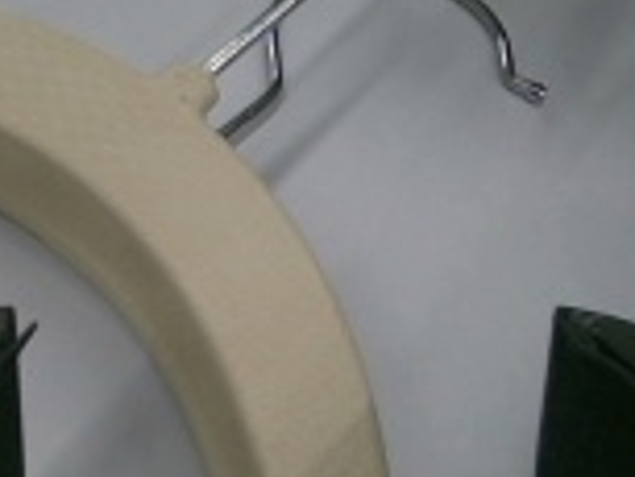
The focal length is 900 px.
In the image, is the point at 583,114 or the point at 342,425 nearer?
the point at 342,425

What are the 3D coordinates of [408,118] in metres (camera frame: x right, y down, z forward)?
(0.016, -0.022, 0.171)

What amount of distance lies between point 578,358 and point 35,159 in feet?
0.28

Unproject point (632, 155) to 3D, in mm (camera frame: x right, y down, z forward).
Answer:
(57, -15, 176)

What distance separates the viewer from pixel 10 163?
139mm

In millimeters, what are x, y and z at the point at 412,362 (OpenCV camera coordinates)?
(14, 20, 143)

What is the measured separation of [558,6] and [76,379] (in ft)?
0.41

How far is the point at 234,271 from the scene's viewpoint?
0.438ft

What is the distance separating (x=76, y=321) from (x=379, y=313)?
4.8 centimetres

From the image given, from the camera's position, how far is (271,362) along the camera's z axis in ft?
0.42

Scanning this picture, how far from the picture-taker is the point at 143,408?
0.13 m

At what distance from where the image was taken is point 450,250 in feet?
0.51

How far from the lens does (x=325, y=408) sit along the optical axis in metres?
0.13

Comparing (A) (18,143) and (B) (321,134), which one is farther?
(B) (321,134)

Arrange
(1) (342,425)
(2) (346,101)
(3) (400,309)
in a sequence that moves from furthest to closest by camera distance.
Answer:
(2) (346,101) → (3) (400,309) → (1) (342,425)

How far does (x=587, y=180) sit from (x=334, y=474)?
7.9cm

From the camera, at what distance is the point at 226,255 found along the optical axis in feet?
0.44

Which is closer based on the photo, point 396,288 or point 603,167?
point 396,288

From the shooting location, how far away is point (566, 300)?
156 millimetres

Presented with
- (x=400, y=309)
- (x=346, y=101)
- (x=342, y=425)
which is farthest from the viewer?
(x=346, y=101)

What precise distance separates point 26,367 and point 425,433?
61 mm

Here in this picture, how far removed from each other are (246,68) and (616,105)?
70 millimetres

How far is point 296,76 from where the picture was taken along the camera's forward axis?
0.17 metres
